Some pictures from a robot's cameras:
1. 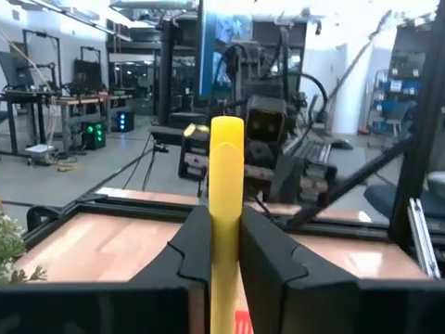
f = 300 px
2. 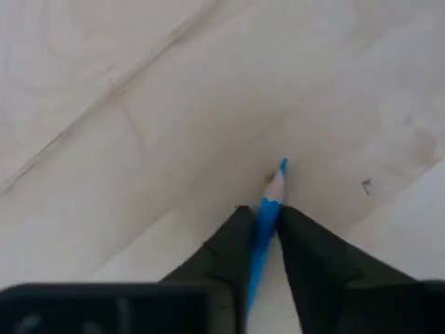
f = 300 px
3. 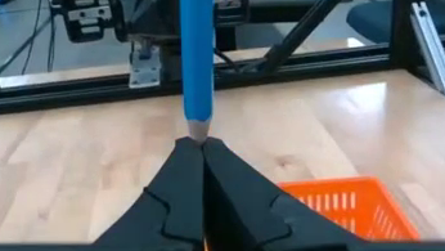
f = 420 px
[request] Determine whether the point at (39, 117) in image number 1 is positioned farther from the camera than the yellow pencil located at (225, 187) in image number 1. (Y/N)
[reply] Y
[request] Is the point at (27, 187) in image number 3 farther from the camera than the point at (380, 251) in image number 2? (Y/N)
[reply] Y
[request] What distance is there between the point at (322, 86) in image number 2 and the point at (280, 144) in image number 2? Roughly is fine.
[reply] approximately 1 inch
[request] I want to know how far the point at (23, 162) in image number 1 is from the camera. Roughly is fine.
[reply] approximately 149 inches
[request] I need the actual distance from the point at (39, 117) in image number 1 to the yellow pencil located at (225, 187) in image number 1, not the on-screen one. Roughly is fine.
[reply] approximately 191 inches
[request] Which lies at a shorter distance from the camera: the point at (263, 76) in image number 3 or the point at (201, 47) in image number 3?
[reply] the point at (201, 47) in image number 3
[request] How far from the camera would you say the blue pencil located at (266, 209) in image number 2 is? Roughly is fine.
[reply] approximately 4 inches
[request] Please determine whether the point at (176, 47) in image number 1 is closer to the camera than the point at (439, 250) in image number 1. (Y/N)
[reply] N
